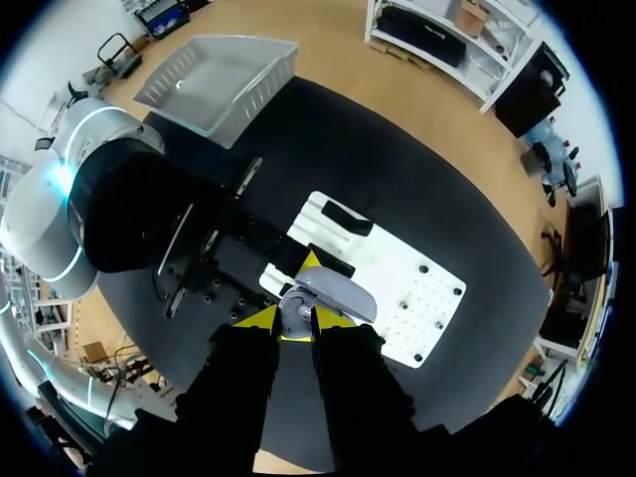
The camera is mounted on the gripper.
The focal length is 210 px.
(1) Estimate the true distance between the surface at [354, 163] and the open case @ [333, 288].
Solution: Around 254 millimetres, point to point.
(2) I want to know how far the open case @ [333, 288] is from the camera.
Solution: It's 102 millimetres away.
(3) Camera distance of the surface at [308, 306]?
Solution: Its depth is about 117 millimetres.
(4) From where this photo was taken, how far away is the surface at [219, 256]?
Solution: I'd estimate 308 millimetres.
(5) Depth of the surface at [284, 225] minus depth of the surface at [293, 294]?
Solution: I'd say 188 millimetres.
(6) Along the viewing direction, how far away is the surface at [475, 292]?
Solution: Roughly 264 millimetres from the viewpoint.
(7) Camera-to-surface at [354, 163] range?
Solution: Approximately 309 millimetres.
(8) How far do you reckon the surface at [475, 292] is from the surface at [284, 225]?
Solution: About 348 millimetres, straight-line.
